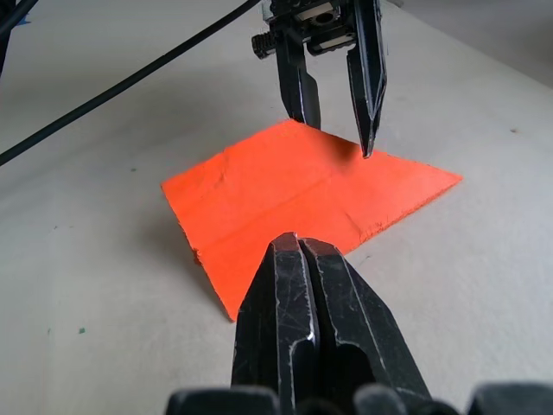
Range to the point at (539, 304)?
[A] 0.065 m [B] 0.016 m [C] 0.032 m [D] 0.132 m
D
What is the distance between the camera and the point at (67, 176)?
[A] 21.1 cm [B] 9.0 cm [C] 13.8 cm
A
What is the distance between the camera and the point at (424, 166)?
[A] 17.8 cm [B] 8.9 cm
A
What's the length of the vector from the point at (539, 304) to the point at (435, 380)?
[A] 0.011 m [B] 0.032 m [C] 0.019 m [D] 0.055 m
D
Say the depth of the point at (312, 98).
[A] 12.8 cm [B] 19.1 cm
B
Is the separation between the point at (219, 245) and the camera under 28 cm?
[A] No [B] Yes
B
